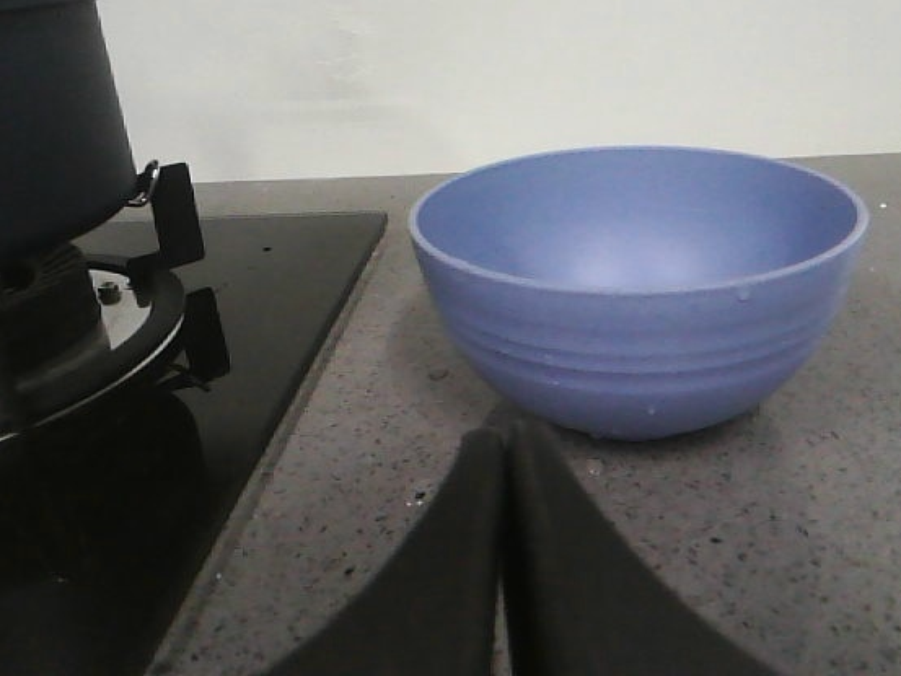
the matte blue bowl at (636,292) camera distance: 0.20 meters.
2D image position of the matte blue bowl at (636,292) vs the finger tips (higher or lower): Higher.
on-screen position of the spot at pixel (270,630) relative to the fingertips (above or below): Below.
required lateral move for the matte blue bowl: Right.
